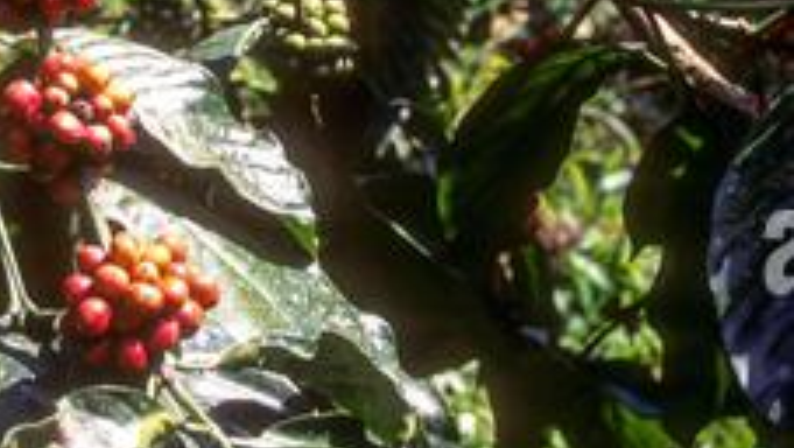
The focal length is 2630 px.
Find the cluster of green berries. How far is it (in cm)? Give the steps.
Location: (309, 36)
Opposite edges: (267, 5), (355, 64)
Size in pixels = sqrt((355 - 267)**2 + (64 - 5)**2) = 106 px
Actual size ~ 4.3 cm
Distance from the camera = focal length * actual size / size in pixels = 2630 * 4.3 / 106 = 106.7 cm
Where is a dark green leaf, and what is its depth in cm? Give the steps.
Location: (683, 260)
Opposite edges: (680, 117), (687, 442)
Size in pixels = sqrt((687 - 680)**2 + (442 - 117)**2) = 325 px
Actual size ~ 12.5 cm
Distance from the camera = focal length * actual size / size in pixels = 2630 * 12.5 / 325 = 101.2 cm
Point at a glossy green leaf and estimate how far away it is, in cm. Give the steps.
Location: (204, 131)
Opposite edges: (68, 33), (313, 222)
Size in pixels = sqrt((313 - 68)**2 + (222 - 33)**2) = 309 px
Actual size ~ 9.8 cm
Distance from the camera = focal length * actual size / size in pixels = 2630 * 9.8 / 309 = 83.4 cm
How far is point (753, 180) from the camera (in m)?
0.825
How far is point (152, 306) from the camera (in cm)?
75.9
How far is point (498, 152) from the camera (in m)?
1.013
